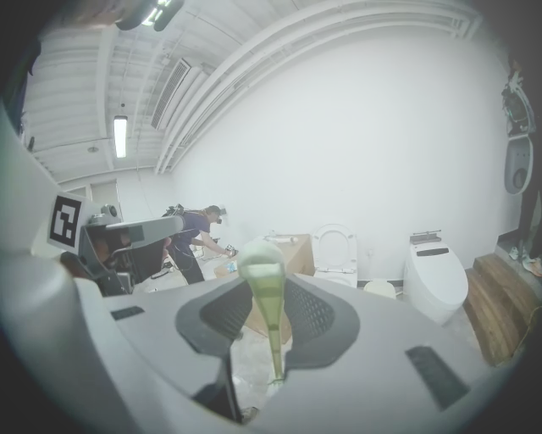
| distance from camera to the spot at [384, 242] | 90.4 cm |
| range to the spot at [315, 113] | 97.7 cm |
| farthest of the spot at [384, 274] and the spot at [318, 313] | The spot at [384, 274] |
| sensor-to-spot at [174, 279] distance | 224.3 cm |
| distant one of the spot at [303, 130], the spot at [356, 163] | The spot at [303, 130] |
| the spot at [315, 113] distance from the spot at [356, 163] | 59.5 cm |
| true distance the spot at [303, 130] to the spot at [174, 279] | 351.5 cm |
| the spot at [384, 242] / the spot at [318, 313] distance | 130.7 cm |
